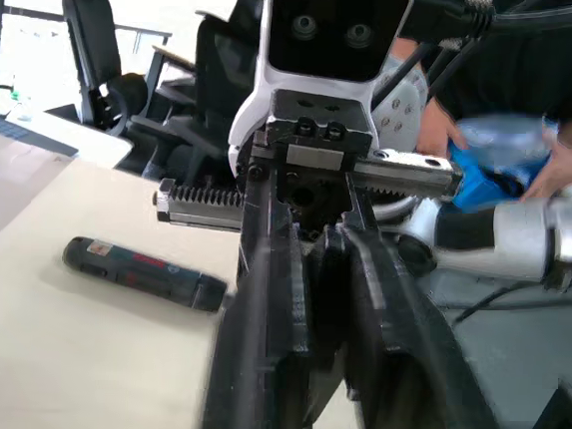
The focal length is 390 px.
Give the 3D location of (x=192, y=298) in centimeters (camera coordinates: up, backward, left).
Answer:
(-8.8, -40.8, 9.8)

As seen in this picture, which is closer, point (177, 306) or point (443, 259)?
point (443, 259)

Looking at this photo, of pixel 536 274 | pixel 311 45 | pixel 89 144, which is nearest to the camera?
pixel 311 45

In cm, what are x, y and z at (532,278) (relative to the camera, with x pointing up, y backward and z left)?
(-5.2, -31.1, -19.7)

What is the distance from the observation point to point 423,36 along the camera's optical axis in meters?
0.14

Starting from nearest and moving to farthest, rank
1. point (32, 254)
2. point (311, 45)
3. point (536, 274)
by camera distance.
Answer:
point (311, 45)
point (536, 274)
point (32, 254)

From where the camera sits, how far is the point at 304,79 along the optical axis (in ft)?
0.46

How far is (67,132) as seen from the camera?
3.394ft

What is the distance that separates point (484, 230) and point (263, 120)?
0.776 ft

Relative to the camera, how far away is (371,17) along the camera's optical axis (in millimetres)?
125

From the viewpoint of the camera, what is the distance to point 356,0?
0.399ft

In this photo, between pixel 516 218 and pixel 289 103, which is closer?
pixel 289 103

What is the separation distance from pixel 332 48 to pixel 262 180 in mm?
53

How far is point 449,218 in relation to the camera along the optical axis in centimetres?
32.5

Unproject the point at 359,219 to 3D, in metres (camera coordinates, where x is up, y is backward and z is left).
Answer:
(-0.001, -0.105, -0.020)

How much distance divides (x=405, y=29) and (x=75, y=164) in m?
0.60

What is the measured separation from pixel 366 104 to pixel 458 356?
0.11 metres

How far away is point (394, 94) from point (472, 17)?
0.08 m

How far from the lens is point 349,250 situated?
0.08m

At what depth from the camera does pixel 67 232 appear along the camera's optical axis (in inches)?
18.16

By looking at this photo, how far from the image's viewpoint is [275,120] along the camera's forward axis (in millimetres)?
129

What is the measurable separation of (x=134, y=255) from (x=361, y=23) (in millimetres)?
360

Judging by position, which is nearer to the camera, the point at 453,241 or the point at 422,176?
the point at 422,176
